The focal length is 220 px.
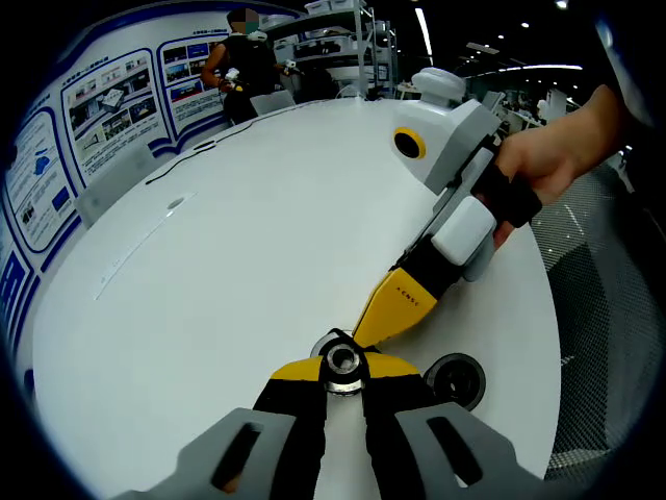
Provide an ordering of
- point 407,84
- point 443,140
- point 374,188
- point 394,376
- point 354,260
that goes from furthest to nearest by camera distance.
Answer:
point 407,84 > point 374,188 > point 354,260 > point 443,140 > point 394,376

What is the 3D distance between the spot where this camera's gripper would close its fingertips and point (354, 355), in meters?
0.008

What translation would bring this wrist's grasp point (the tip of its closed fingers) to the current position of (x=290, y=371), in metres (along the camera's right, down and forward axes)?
(-0.026, -0.003, -0.022)

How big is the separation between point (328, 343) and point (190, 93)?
2.533 metres

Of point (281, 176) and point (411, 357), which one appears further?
point (281, 176)

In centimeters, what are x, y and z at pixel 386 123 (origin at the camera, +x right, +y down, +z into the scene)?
(15.3, -42.2, 60.3)

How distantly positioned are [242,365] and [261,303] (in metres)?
0.056

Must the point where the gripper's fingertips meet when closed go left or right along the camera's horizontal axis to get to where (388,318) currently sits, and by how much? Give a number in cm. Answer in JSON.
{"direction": "right", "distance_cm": 2.4}

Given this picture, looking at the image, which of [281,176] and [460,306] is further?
[281,176]

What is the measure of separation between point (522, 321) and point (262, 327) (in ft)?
0.733

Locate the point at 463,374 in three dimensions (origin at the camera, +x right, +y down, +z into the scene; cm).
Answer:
(7.5, 7.2, 10.4)

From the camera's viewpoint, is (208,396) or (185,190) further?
(185,190)

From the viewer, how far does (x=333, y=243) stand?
0.729ft

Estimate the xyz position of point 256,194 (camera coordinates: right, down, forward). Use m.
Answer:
(-0.127, -0.095, 0.316)

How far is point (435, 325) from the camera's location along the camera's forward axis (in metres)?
0.151

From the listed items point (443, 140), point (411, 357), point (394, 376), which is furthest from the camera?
point (411, 357)

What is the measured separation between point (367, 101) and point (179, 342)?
1.445 m

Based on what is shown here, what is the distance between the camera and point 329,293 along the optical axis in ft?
0.593

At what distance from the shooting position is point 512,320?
140mm

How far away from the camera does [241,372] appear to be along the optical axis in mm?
134

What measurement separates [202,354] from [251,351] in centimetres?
4.7

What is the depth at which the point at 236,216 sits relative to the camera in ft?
0.910

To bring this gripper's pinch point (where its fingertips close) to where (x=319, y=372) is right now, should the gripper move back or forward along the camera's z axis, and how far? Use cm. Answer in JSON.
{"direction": "back", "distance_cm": 2.1}

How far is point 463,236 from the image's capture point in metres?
0.102

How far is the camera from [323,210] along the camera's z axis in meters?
0.265

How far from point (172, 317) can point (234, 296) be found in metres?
0.077

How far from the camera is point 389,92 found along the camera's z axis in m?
2.764
